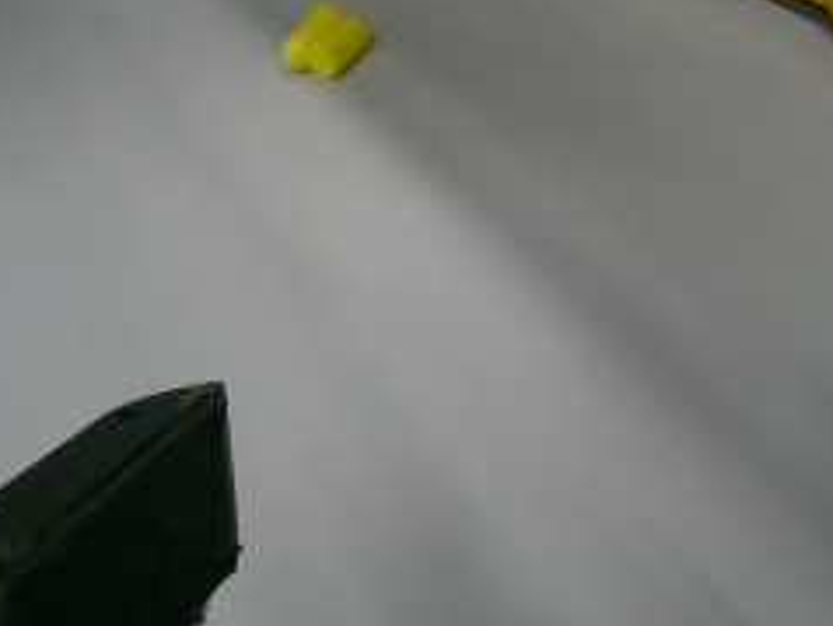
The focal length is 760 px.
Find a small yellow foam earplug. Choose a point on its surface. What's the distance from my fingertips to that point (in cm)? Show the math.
Where the fingertips would meet: pixel (587, 394), depth ≈ 11.2 cm
Small yellow foam earplug: pixel (330, 40), depth ≈ 24.5 cm
Ahead = object depth - fingertip depth = 24.5 - 11.2 = 13.3 cm
Right of the fingertips ≈ -7.2 cm
Down from the fingertips ≈ -10.7 cm
Total distance = √(ahead² + right² + down²) = √(13.3² + (-7.2)² + (-10.7)²) = 18.5 cm
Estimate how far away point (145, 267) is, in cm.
20.6
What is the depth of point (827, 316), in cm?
16.7
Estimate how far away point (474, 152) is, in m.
0.217
